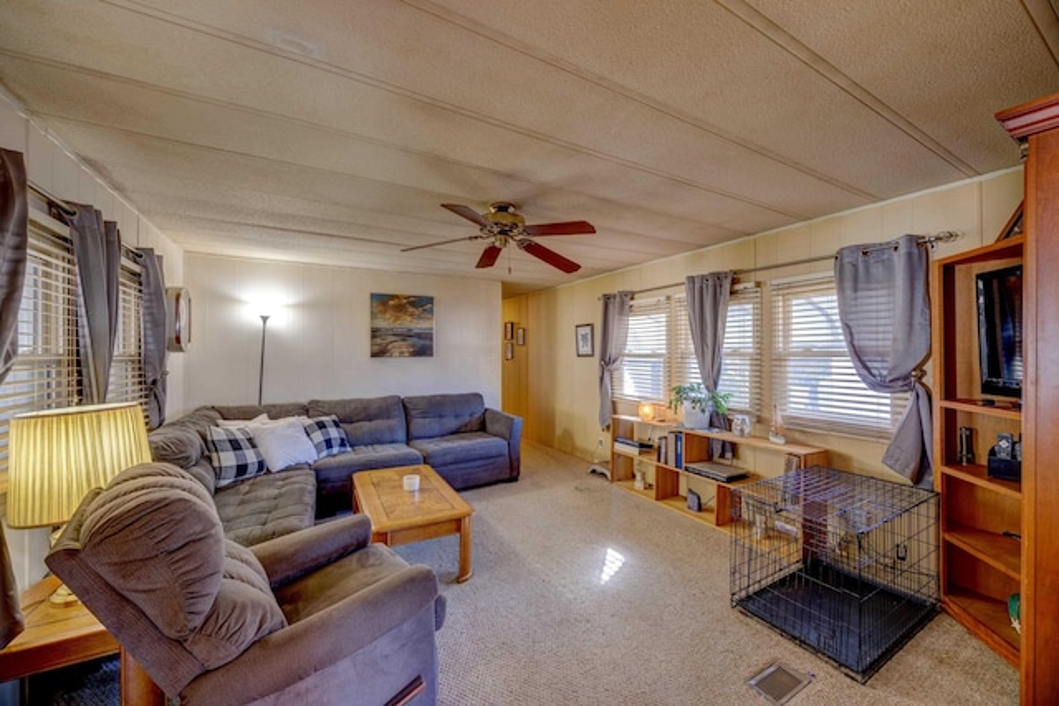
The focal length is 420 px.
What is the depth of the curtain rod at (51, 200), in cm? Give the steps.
Opposite edges: (28, 186), (74, 212)
Physical size ≈ 23.4 cm
Size in the image = √((74 - 28)² + (212 - 186)²) = 53 px
Distance from the camera = focal length × physical size / size in the image = 420 × 23.4 / 53 = 185.4 cm
